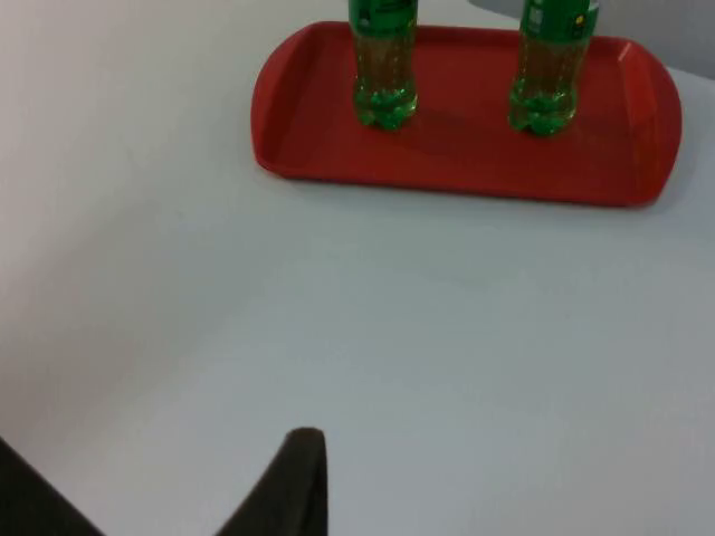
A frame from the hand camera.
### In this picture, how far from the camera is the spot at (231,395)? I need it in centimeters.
~46.1cm.

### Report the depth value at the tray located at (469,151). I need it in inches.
~24.3in.

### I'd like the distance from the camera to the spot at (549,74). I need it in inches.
~23.3in.

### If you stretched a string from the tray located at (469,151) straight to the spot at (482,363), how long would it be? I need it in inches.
~9.0in.

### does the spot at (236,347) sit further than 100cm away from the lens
No.

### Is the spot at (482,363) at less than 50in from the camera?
Yes.

